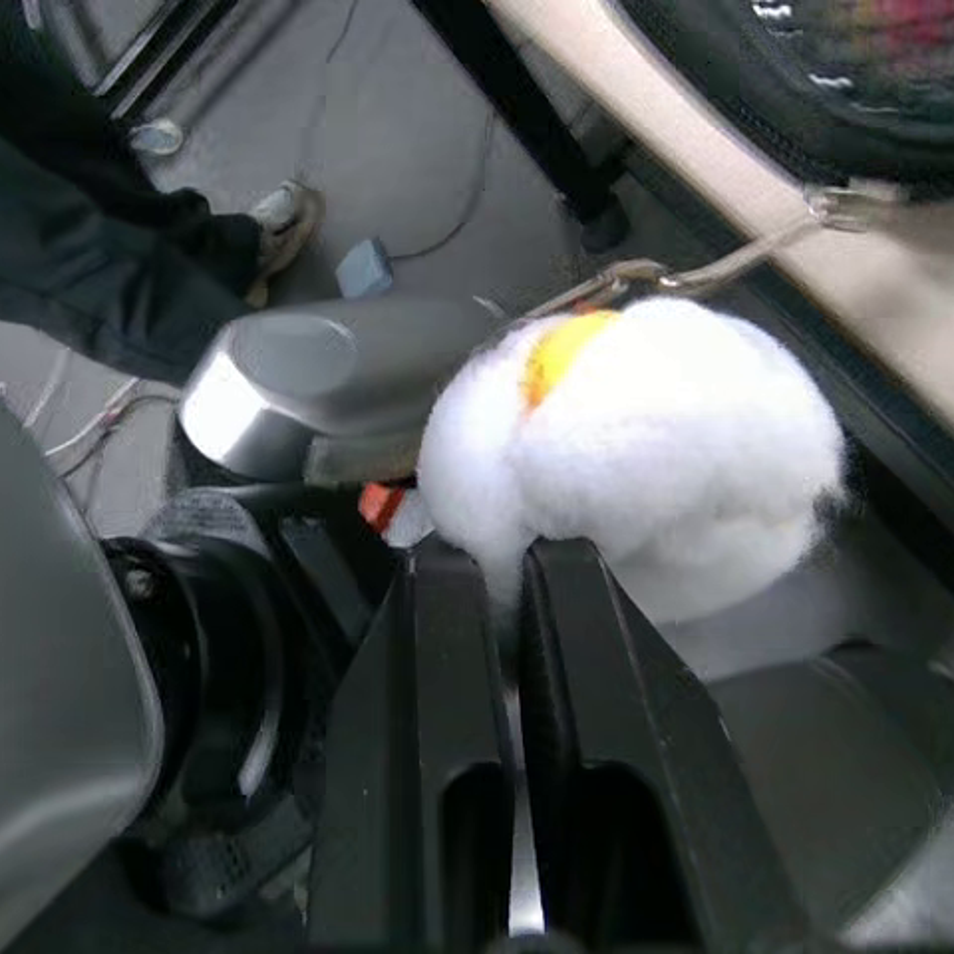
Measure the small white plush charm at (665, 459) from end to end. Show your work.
Physical span ≈ 5.3 cm
Opposite edges: (427, 505), (837, 427)
Apparent span = √((837 − 427)² + (505 − 427)²) = 417 px
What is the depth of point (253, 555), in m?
0.154
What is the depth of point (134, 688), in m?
0.124
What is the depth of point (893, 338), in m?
0.199
